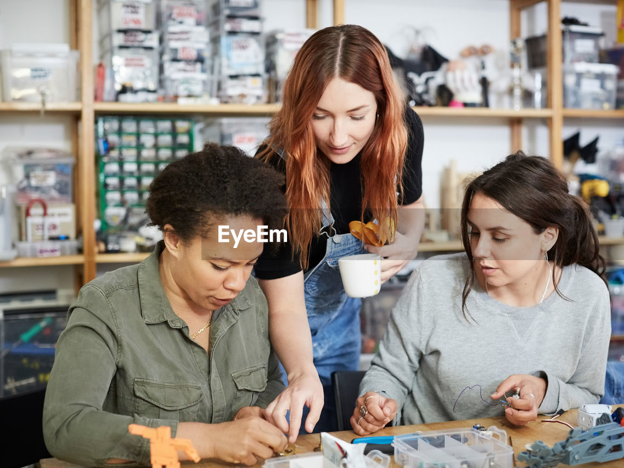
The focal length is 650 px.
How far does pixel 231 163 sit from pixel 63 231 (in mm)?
1583

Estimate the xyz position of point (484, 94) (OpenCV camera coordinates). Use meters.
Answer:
(0.74, -0.60, 2.80)

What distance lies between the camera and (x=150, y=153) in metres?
2.41

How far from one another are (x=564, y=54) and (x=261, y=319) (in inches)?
87.5

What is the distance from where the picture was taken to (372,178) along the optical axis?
1274 millimetres

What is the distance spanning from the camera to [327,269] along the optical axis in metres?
1.37

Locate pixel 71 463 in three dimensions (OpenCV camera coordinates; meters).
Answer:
(-0.36, 0.34, 0.97)

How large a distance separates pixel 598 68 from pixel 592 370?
1983mm

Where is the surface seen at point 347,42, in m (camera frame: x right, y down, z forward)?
(0.07, -0.35, 1.21)

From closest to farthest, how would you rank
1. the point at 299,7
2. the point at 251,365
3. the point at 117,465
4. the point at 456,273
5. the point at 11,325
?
the point at 117,465, the point at 251,365, the point at 456,273, the point at 11,325, the point at 299,7

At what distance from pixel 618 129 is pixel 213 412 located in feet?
9.24

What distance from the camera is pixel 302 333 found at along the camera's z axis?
1226mm

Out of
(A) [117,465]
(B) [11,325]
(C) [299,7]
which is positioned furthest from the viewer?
(C) [299,7]

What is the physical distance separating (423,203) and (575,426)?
0.63 meters

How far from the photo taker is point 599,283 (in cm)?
138

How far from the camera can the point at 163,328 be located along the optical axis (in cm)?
106

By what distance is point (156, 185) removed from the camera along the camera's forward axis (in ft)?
3.41

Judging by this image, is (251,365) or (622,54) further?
(622,54)

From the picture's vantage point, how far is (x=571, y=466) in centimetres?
96

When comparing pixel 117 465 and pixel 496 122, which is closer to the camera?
pixel 117 465

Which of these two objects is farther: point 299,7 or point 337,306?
point 299,7

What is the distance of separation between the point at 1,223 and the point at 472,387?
170cm

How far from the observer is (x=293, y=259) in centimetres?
121
